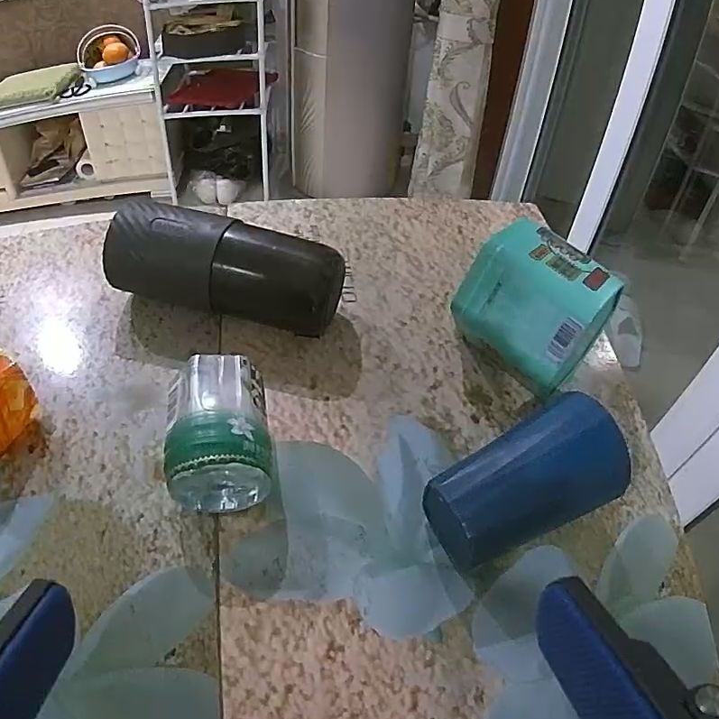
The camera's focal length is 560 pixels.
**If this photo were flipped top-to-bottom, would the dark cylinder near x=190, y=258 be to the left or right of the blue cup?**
Left.

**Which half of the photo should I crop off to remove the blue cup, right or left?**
Right.

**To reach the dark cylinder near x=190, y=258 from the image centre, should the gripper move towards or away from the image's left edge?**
Towards.

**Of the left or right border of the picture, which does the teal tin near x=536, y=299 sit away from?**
Left.

